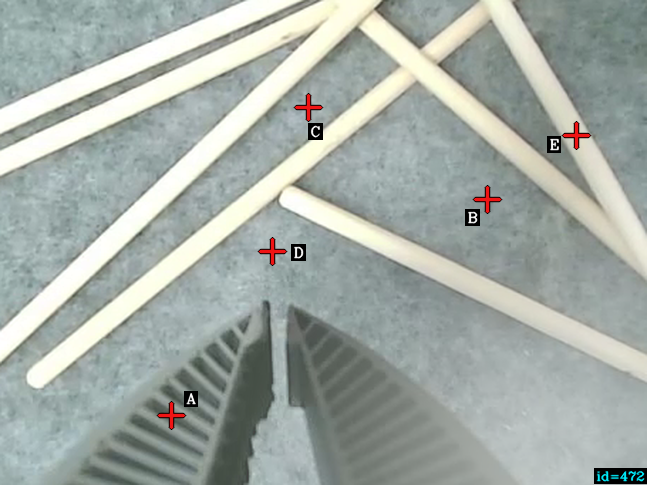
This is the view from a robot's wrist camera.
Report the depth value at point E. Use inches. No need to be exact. 6 in.
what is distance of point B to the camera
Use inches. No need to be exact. 6 in.
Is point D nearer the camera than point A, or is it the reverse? Point A.
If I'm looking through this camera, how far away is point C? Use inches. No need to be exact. 6 in.
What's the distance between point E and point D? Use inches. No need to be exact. 3 in.
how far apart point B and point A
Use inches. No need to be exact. 4 in.
